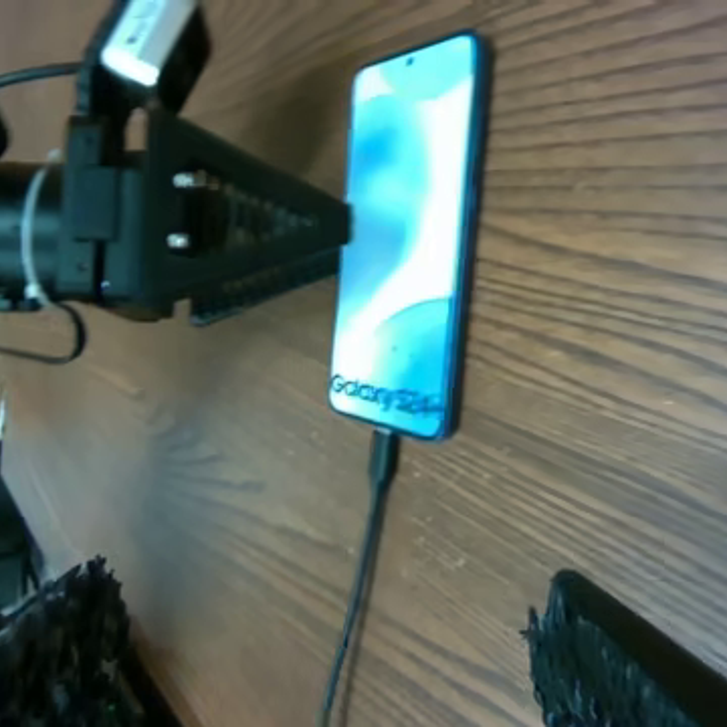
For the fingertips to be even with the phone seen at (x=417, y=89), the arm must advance 21.6 centimetres.
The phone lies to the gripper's right.
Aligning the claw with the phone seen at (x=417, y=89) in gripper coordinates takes 2.9 centimetres right and 6.1 centimetres up.
